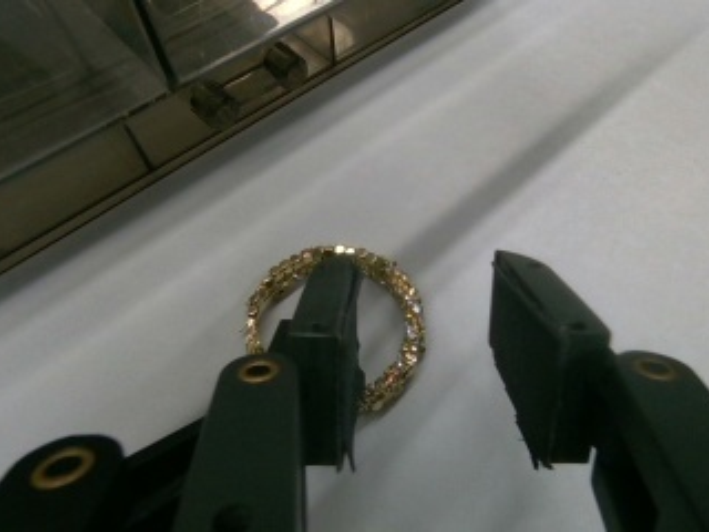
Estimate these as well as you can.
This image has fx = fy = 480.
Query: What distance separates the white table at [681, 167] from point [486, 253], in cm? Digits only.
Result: 7
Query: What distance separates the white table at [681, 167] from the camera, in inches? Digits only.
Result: 6
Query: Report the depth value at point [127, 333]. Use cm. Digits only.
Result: 13
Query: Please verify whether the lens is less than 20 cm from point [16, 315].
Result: Yes
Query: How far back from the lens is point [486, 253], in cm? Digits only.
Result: 13
